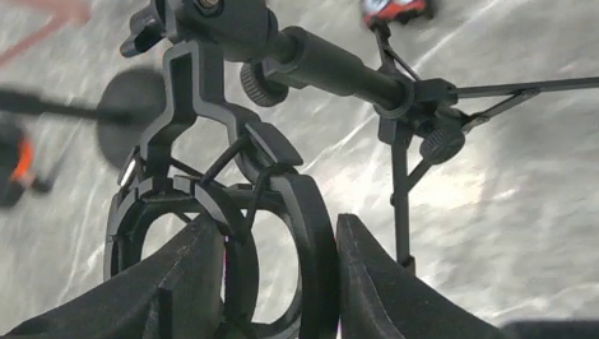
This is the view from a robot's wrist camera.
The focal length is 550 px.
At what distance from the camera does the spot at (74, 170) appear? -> approximately 61 centimetres
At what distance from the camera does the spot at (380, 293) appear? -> approximately 9 centimetres
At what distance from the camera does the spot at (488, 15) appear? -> approximately 36 centimetres
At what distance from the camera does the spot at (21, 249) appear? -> approximately 66 centimetres
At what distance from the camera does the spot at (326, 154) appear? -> approximately 42 centimetres
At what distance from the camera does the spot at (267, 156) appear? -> approximately 16 centimetres
